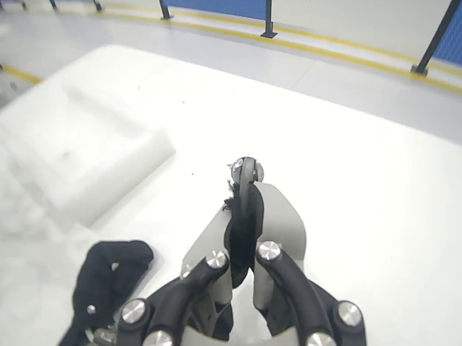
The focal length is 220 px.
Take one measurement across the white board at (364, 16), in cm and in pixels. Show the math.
Actual size: about 144.4 cm
Edge pixels: (272, 16), (442, 16)
Apparent size = 442 - 272 = 170 px
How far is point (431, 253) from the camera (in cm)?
22.6
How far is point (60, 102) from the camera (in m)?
0.37
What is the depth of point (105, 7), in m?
2.90
